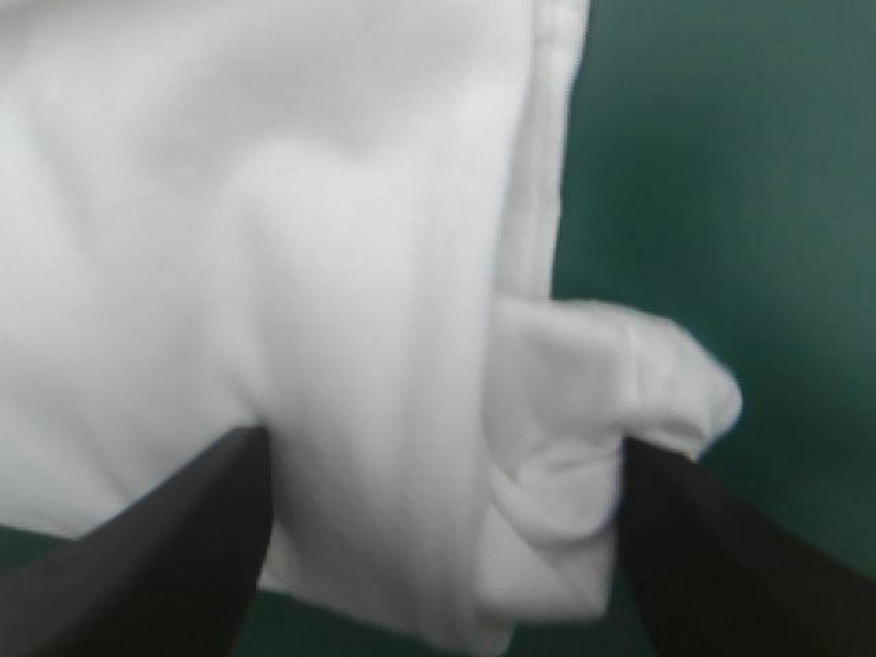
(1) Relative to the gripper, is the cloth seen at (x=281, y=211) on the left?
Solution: yes
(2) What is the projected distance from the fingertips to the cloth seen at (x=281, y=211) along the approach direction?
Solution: about 12 mm
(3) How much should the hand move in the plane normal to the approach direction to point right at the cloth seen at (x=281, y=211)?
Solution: left: 28 mm; up: 46 mm
